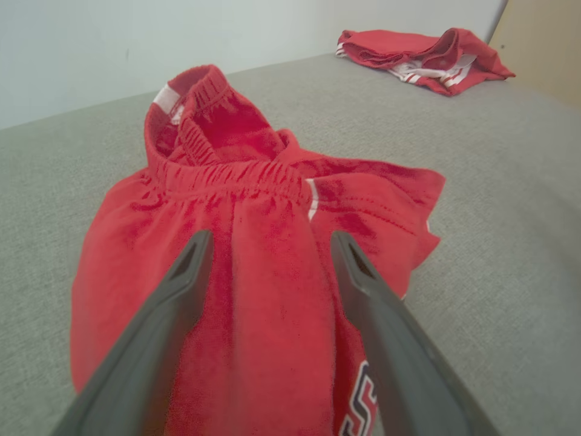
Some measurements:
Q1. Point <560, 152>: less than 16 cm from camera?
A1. no

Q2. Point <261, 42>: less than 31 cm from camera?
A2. no

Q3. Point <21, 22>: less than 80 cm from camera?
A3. yes

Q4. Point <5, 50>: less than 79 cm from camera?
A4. yes

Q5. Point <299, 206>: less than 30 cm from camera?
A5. yes

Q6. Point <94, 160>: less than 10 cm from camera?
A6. no

